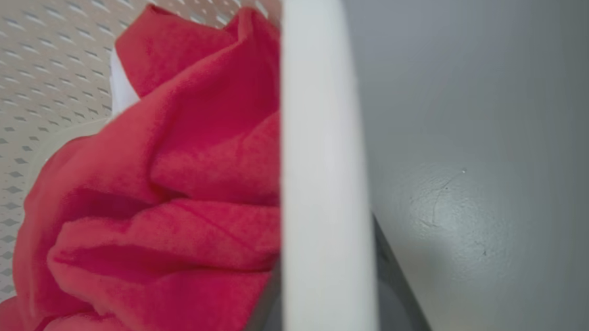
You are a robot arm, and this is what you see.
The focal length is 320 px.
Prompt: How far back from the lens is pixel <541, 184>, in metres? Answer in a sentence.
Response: From the lens, pixel <541, 184> is about 0.164 metres away.

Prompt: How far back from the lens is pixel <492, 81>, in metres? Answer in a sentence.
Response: From the lens, pixel <492, 81> is about 0.181 metres away.

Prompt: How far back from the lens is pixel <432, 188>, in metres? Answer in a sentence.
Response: From the lens, pixel <432, 188> is about 0.181 metres away.

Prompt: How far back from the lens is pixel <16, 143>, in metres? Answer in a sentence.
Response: From the lens, pixel <16, 143> is about 0.240 metres away.

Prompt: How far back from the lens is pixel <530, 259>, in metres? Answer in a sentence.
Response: From the lens, pixel <530, 259> is about 0.160 metres away.

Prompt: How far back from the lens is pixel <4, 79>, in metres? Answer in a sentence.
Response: From the lens, pixel <4, 79> is about 0.200 metres away.

